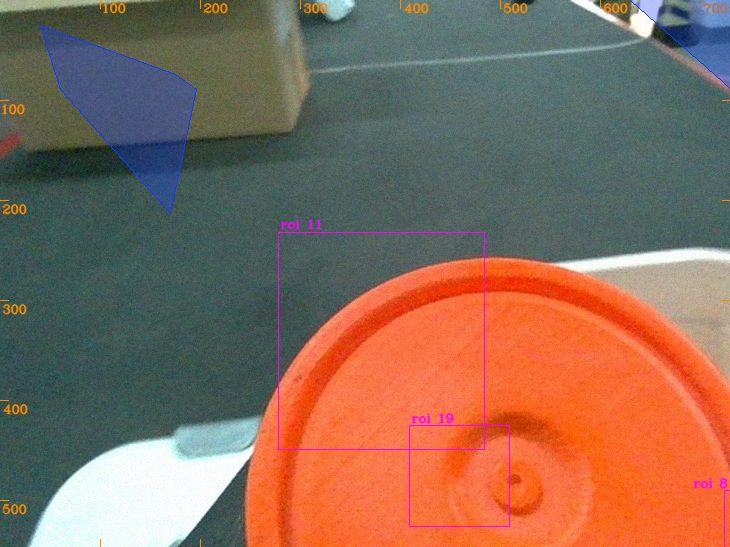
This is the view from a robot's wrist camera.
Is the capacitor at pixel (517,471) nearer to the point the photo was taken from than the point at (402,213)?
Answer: yes
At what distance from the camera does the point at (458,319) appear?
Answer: around 6.6 centimeters
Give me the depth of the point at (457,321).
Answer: around 6.6 centimeters
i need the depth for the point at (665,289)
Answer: around 36.8 centimeters
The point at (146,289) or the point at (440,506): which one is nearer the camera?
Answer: the point at (440,506)
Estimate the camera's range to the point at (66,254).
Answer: around 78.6 centimeters
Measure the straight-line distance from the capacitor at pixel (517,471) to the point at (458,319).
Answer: around 1.7 centimeters
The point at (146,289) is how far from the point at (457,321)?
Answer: around 67.8 centimeters
